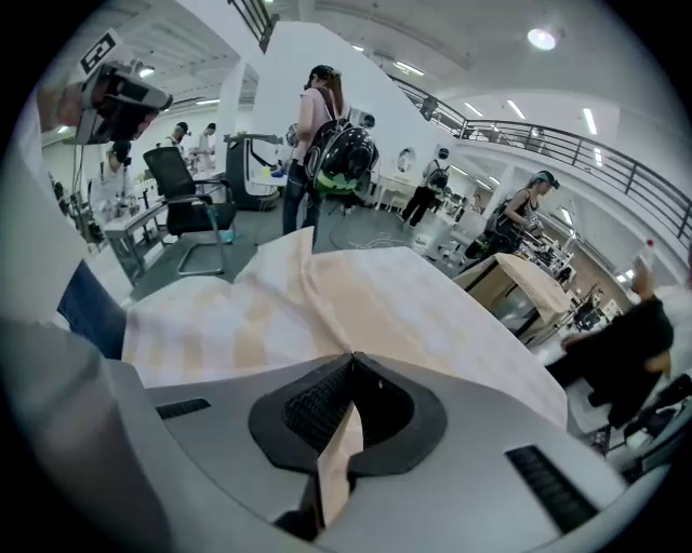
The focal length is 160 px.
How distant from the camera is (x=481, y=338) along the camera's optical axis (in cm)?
28.7

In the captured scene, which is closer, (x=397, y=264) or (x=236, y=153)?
(x=397, y=264)

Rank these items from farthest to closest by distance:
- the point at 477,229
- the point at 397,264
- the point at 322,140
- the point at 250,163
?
the point at 477,229, the point at 250,163, the point at 322,140, the point at 397,264

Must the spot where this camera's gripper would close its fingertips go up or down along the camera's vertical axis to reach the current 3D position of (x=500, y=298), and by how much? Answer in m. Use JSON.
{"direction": "down", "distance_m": 0.236}

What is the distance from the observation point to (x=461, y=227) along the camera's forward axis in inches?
98.03

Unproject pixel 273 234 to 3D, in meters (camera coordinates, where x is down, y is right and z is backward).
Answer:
(-0.480, -0.946, -1.775)

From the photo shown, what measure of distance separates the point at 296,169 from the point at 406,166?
129.85 inches

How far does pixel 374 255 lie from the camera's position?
42.9 cm

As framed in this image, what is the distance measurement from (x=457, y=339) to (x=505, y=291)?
2062 mm

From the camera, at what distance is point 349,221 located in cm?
262.4

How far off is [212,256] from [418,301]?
1.747 m

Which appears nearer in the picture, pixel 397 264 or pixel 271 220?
pixel 397 264

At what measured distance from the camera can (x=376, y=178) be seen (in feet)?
10.280

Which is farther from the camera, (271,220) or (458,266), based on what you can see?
(458,266)

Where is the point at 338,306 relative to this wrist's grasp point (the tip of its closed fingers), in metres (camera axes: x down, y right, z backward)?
(-0.001, -0.018, -0.169)

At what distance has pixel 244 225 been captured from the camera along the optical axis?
5.878 ft

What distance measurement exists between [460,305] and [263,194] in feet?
8.546

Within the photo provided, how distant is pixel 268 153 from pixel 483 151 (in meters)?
5.478

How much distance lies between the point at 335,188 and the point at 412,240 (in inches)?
85.23

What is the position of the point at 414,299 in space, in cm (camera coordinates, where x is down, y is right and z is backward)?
(5.1, 12.9, -33.2)

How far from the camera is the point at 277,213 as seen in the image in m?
2.234

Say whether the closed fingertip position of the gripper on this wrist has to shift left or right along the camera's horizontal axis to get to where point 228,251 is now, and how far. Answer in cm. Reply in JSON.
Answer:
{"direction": "left", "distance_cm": 122.6}

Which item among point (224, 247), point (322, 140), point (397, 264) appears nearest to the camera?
point (397, 264)

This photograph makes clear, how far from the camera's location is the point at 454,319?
31.4 centimetres

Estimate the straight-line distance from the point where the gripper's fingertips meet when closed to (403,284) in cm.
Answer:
28.6

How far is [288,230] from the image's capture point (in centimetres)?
130.6

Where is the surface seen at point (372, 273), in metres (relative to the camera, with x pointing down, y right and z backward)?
(-0.004, 0.043, -0.366)
